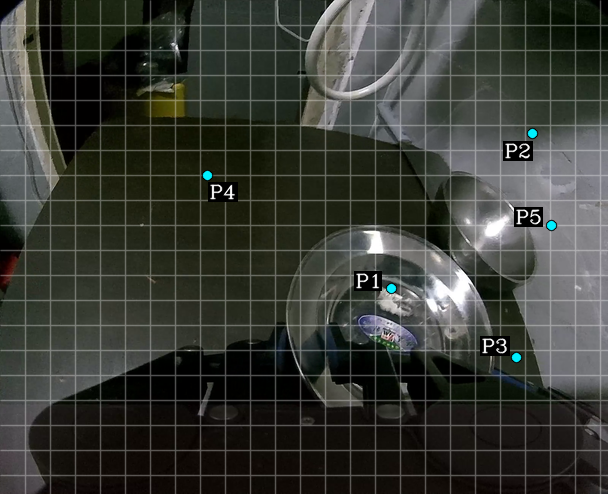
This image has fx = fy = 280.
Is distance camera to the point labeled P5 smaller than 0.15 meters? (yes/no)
No
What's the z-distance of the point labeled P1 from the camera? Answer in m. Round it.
0.20 meters
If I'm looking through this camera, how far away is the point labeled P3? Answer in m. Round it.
0.21 meters
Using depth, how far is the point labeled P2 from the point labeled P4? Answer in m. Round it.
0.35 meters
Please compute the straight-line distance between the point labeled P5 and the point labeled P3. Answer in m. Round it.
0.14 meters
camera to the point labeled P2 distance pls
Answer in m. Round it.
0.22 meters
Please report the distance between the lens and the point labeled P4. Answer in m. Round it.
0.24 meters
